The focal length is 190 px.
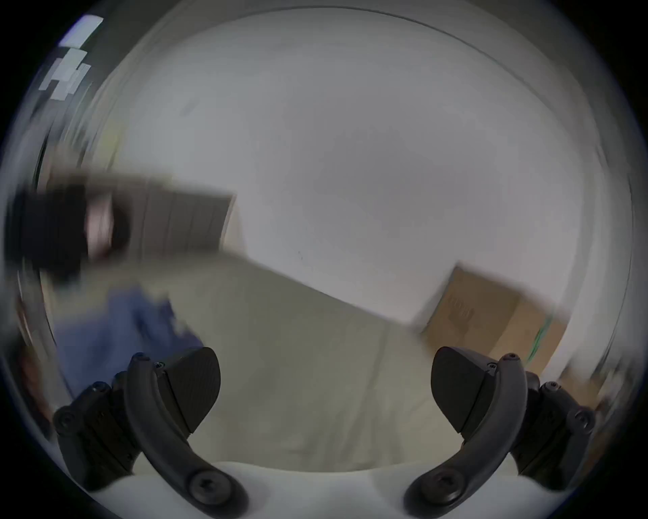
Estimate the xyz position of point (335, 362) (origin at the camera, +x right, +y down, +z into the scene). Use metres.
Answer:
(0.039, 0.333, 0.567)

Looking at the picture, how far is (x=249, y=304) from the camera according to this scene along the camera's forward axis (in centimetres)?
76.6

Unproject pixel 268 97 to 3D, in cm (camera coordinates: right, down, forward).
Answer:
(-40.0, -117.0, 102.2)

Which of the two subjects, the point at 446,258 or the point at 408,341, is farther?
the point at 446,258

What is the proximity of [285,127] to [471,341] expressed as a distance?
1.56m

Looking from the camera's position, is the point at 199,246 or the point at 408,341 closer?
the point at 408,341

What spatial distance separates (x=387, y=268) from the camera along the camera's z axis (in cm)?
109.5

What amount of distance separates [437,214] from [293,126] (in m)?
1.05

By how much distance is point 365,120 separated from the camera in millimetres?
957

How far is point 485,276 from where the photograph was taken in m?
0.68

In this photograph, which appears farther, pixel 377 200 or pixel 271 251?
pixel 271 251

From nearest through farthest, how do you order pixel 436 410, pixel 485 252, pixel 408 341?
pixel 436 410, pixel 408 341, pixel 485 252

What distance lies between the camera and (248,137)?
3.605 feet

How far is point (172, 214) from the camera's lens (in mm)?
745

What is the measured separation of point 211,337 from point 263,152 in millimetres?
1128

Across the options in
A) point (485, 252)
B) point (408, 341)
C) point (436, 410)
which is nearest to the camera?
point (436, 410)

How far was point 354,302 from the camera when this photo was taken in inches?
45.06

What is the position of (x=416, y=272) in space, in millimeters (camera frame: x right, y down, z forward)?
(555, 73, 1068)

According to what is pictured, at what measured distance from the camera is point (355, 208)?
1.07 meters

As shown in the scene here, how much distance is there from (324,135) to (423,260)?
37.98 inches

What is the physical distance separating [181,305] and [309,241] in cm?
78.1

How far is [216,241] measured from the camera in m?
1.17

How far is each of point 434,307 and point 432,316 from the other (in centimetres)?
6.1
